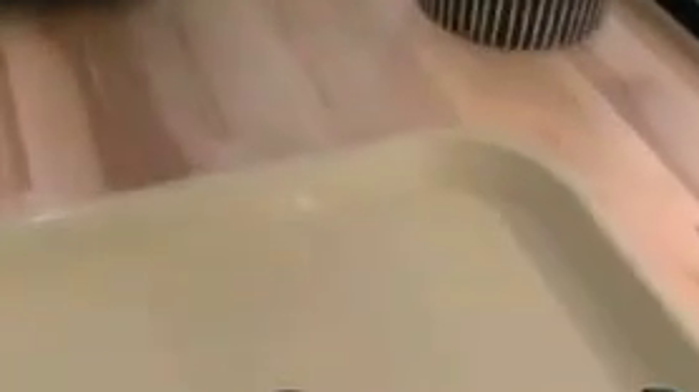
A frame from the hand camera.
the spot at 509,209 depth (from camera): 16 in
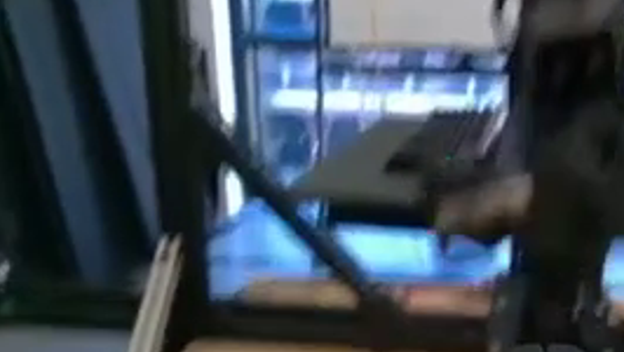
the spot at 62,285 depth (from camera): 35 in
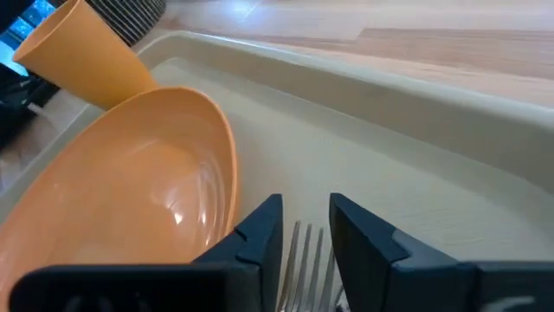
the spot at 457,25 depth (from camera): 7 in
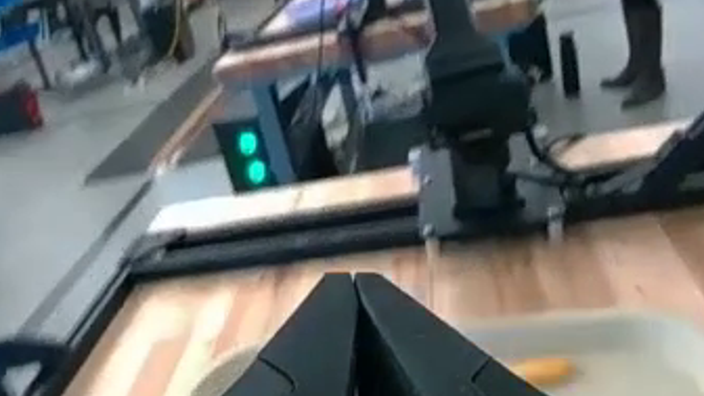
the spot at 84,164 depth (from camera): 163 in
